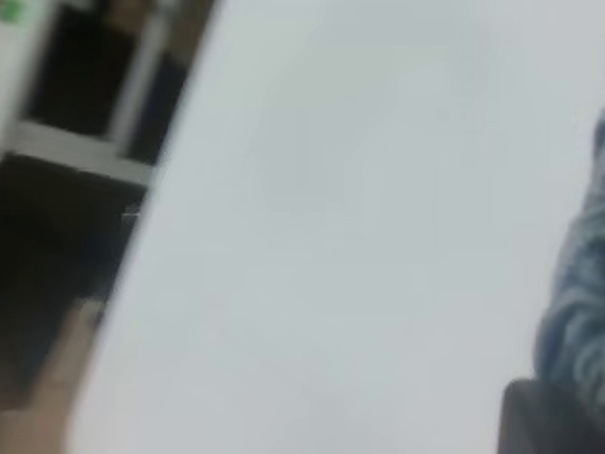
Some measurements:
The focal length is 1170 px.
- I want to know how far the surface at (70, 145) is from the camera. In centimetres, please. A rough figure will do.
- The depth is 150 centimetres.
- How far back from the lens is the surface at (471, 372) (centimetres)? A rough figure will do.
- Depth: 47 centimetres.
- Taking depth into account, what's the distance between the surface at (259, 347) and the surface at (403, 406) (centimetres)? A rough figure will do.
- Best guess: 12 centimetres.
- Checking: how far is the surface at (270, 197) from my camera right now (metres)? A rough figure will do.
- Somewhere near 0.62 metres.
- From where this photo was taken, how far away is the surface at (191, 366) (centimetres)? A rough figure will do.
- 65 centimetres from the camera.
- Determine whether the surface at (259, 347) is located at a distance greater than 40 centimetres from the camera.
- Yes.
